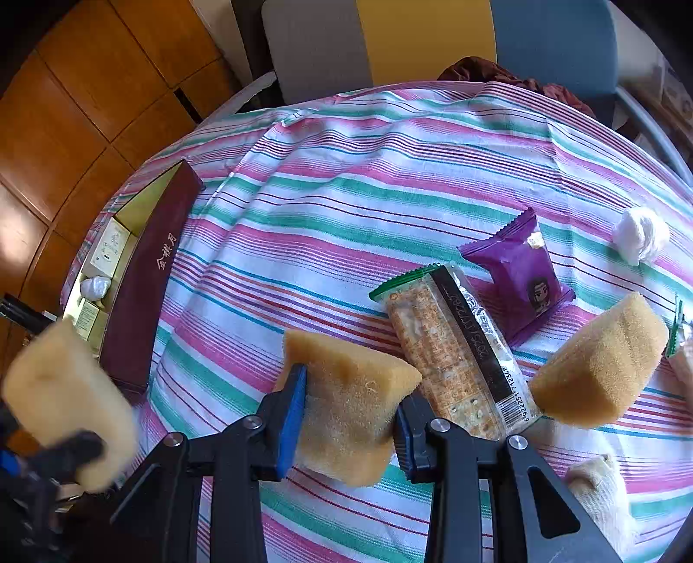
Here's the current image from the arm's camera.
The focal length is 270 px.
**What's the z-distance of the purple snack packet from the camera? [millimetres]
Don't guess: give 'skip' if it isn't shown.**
116 millimetres.

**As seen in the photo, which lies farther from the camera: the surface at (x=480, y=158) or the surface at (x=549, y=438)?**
The surface at (x=480, y=158).

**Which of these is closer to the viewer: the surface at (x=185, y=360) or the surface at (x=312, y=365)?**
The surface at (x=312, y=365).

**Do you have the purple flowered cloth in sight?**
No.

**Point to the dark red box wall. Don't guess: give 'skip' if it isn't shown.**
(x=143, y=282)

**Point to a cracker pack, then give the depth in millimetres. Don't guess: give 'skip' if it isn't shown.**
(x=455, y=347), 120 millimetres

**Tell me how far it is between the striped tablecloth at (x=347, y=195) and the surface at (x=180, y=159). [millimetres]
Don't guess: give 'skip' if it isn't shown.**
463 millimetres.

